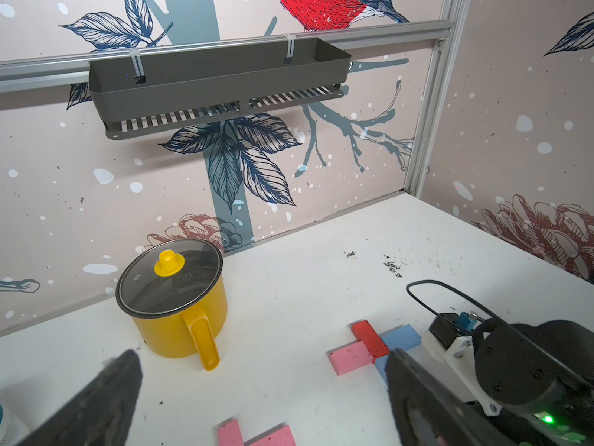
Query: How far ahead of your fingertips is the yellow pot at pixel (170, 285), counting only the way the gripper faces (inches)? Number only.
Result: 9.4
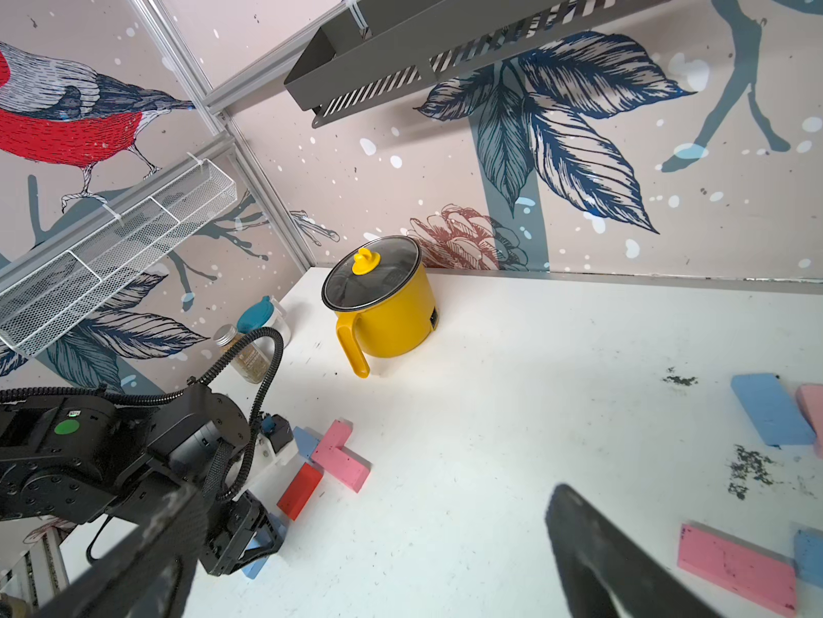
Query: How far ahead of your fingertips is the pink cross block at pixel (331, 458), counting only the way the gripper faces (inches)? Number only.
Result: 10.7
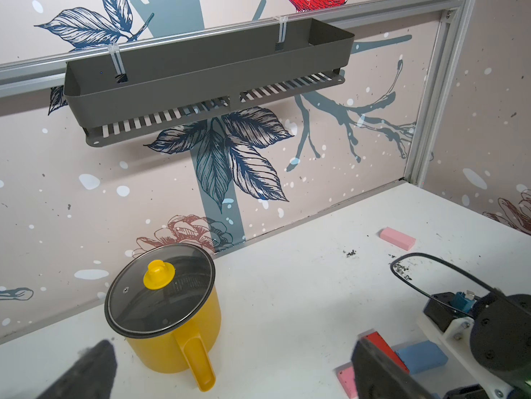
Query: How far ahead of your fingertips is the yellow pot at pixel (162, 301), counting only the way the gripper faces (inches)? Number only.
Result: 7.6
